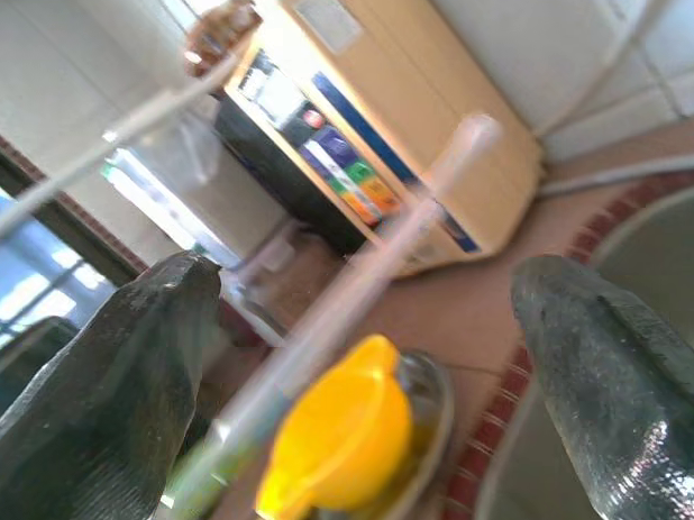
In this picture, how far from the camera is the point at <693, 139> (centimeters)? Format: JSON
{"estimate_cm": 34.2}
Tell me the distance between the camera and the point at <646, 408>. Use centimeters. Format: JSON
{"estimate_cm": 6.2}
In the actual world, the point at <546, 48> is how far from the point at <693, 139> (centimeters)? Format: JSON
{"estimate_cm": 14.2}
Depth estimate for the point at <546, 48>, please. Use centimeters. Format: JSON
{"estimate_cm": 39.5}
